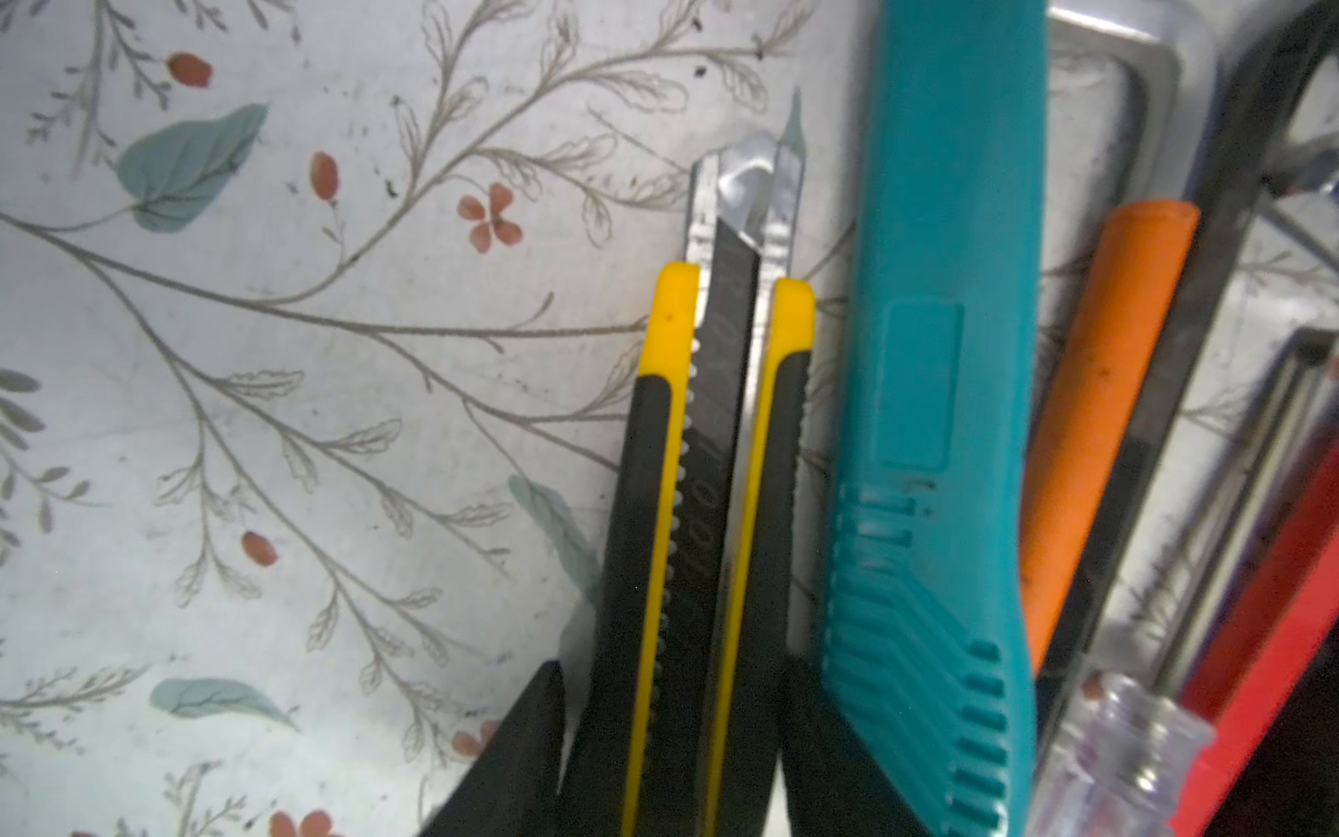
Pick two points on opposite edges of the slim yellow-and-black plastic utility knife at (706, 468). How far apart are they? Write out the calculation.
Actual size: about 3.0 cm
Edge pixels: (623, 453), (794, 484)
Size in pixels = sqrt((794 - 623)^2 + (484 - 453)^2) = 174 px
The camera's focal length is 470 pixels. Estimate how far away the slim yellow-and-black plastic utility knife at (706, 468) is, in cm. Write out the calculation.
Distance from the camera = focal length * actual size / size in pixels = 470 * 3.0 / 174 = 8.1 cm
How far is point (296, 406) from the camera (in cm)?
9.5
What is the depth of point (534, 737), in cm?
7.4
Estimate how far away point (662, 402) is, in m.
0.08
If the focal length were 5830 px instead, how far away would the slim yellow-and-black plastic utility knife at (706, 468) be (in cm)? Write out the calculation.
Distance from the camera = focal length * actual size / size in pixels = 5830 * 3.0 / 174 = 100.5 cm
